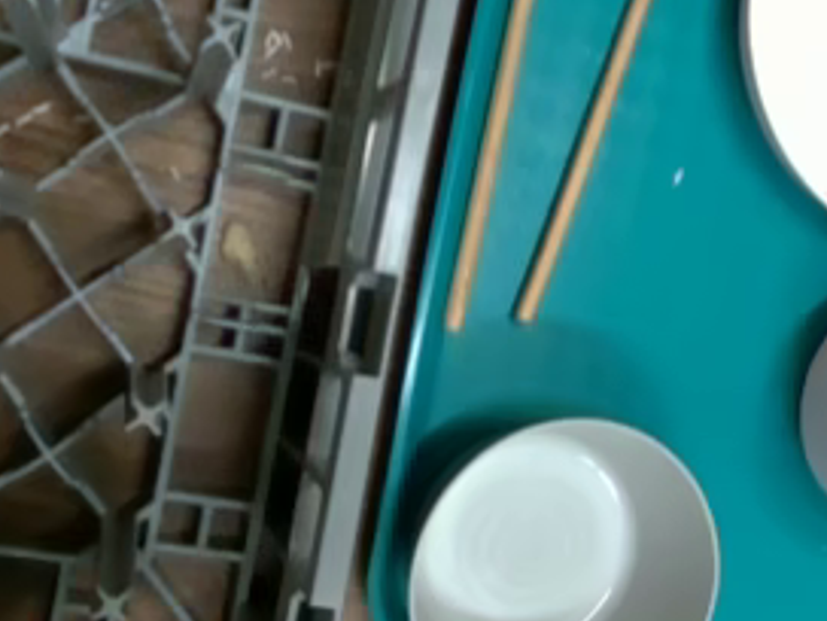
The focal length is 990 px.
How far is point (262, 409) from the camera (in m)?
0.36
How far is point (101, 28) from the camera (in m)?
0.33
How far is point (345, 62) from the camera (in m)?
0.35
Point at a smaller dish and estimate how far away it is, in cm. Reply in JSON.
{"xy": [570, 549], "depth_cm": 40.1}
